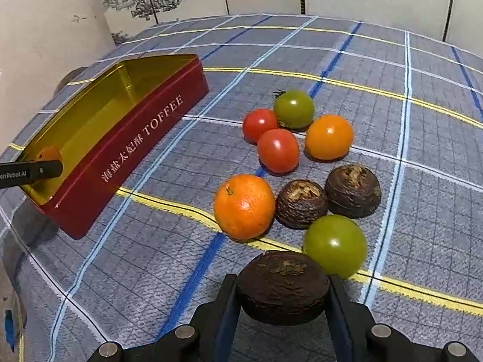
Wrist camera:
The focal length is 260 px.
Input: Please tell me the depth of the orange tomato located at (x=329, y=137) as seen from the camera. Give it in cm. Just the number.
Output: 18.8
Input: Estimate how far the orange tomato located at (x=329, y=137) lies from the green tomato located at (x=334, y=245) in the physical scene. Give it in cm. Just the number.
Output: 9.2
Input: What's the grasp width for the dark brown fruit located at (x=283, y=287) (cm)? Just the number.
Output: 3.7
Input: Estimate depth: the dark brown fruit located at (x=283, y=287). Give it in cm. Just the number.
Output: 10.2
